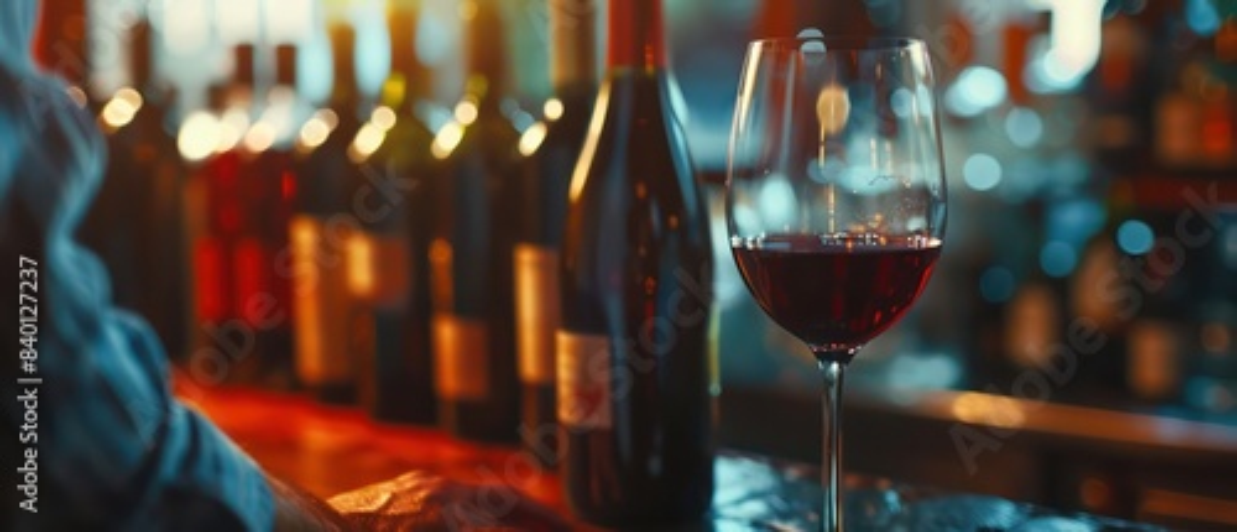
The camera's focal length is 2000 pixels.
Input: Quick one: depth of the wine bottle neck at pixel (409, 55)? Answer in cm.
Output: About 146.0 centimetres
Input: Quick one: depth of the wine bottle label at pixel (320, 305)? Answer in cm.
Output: About 142.7 centimetres
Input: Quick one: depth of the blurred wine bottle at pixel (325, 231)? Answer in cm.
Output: About 145.8 centimetres
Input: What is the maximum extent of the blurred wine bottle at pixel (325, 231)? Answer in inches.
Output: About 10.8 inches
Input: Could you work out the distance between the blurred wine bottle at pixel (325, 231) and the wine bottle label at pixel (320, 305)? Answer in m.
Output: About 0.062 metres
